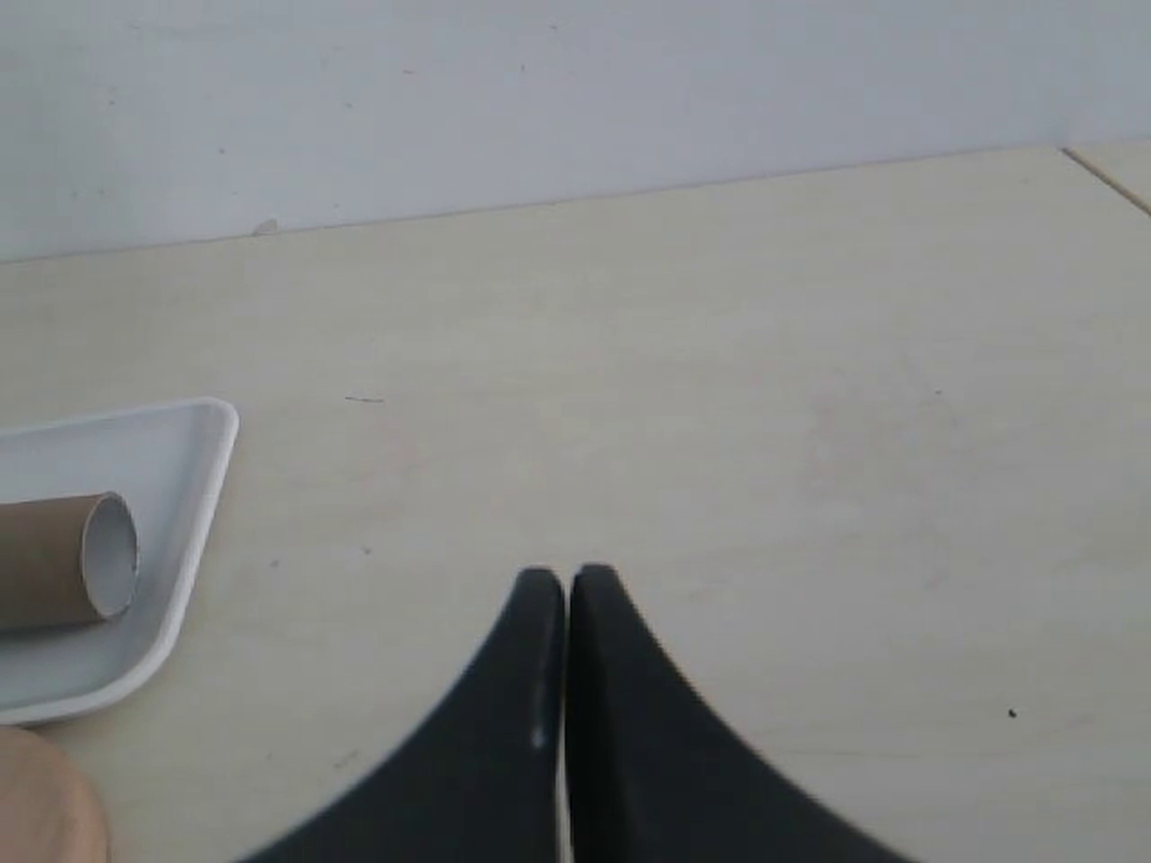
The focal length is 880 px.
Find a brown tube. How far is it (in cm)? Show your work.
Location: (69, 549)
Opposite edges: (61, 499), (72, 622)
Apparent size = sqrt((72 - 61)^2 + (622 - 499)^2) = 123 px
Actual size ≈ 4.7 cm
Depth = focal length * actual size / apparent size = 880 * 4.7 / 123 = 33.6 cm
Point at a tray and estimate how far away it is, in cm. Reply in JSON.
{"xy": [162, 453], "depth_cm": 45.1}
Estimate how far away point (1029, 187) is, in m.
0.60
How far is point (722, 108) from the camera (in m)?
0.63
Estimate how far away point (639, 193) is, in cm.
66.6
